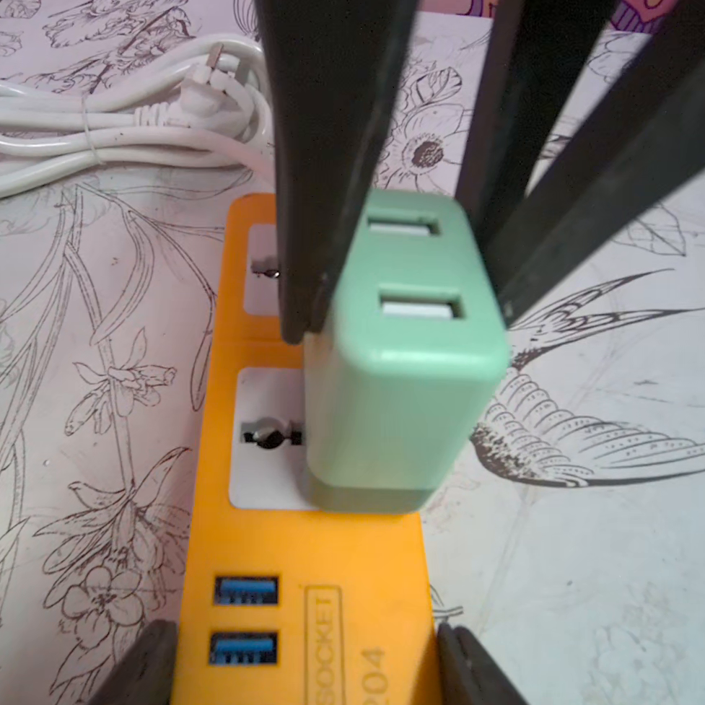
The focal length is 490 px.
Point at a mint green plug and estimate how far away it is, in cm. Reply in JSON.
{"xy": [408, 356], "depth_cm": 6.7}
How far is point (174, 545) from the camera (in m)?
0.136
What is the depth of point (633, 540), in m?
0.131
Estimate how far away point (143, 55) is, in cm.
33.1
